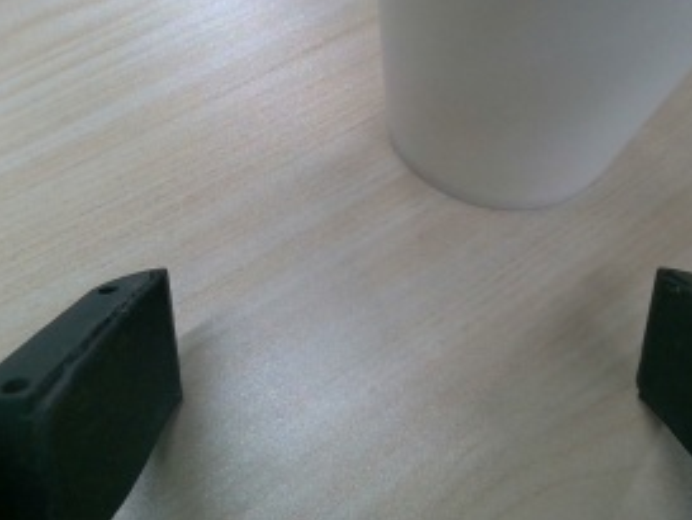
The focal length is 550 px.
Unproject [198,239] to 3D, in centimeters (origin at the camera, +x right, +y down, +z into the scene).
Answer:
(-3.2, -0.4, 12.2)

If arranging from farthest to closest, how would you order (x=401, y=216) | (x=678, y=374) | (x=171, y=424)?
(x=401, y=216)
(x=171, y=424)
(x=678, y=374)

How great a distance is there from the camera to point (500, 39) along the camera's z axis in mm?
82

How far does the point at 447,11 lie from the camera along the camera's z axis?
84mm

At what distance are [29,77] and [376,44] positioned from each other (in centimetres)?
9.3

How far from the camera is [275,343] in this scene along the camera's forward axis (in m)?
0.11

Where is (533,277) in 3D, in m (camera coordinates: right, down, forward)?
(0.040, 0.004, 0.117)

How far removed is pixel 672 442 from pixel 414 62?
0.09 metres

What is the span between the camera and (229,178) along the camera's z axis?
130mm

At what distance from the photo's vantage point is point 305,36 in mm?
152

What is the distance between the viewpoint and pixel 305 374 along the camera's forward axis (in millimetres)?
108

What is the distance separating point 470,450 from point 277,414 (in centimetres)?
3.6

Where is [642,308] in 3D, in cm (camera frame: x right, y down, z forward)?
(6.2, 1.0, 11.3)

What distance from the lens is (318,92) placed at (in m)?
0.14

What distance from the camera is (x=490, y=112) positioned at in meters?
0.10

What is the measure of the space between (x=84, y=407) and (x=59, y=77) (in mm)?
112

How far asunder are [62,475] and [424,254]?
0.263 ft

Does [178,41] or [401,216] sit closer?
[401,216]

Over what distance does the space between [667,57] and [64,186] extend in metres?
0.12

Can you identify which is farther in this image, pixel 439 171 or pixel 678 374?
pixel 439 171

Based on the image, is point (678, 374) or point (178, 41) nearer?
point (678, 374)

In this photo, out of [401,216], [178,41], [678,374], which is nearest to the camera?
[678,374]

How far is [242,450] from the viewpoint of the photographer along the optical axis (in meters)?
0.10
